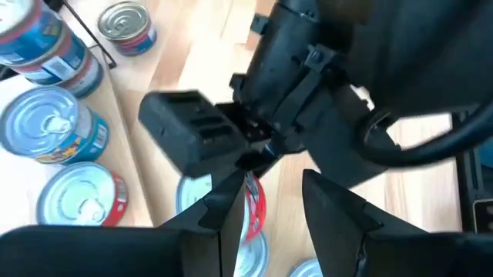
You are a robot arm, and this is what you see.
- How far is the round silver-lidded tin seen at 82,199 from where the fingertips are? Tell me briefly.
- 25.7 centimetres.
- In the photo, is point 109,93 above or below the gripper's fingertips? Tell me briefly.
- In the photo, point 109,93 is above the gripper's fingertips.
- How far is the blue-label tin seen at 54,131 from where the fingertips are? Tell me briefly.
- 27.5 centimetres.
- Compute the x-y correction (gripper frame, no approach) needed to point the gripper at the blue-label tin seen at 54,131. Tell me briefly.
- You'd move 22.3 centimetres left and 2.7 centimetres down.
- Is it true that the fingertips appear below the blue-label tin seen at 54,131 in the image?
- Yes.
